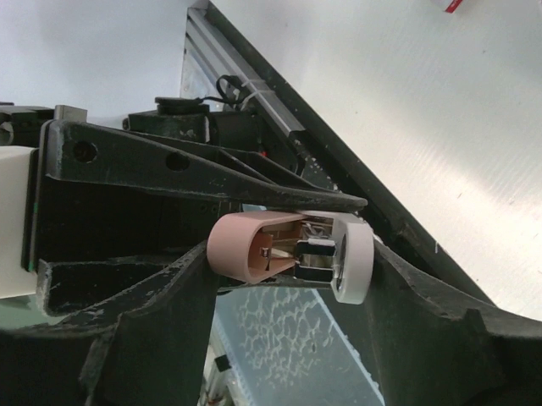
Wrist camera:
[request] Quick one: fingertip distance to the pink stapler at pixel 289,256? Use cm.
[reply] 0.5 cm
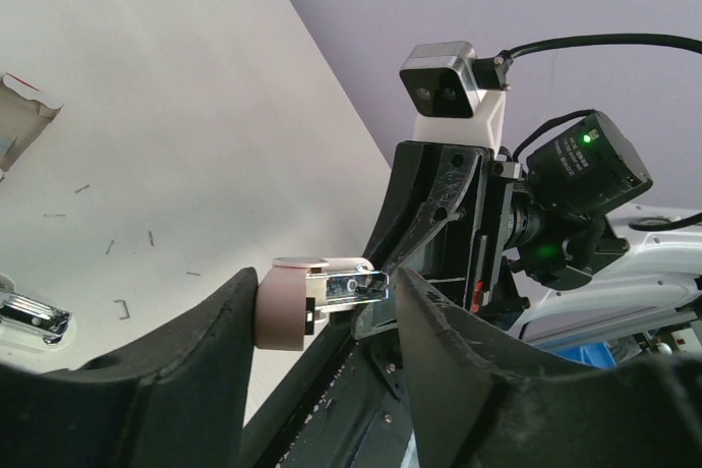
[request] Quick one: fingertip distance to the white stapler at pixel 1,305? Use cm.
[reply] 18.9 cm
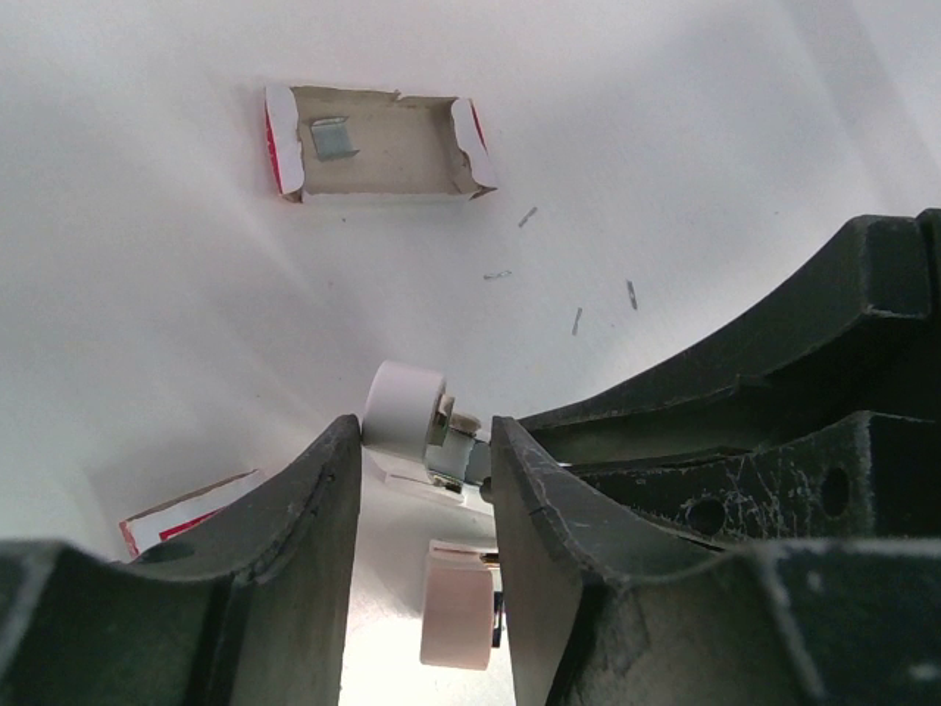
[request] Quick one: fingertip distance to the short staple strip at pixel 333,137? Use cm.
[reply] 12.1 cm
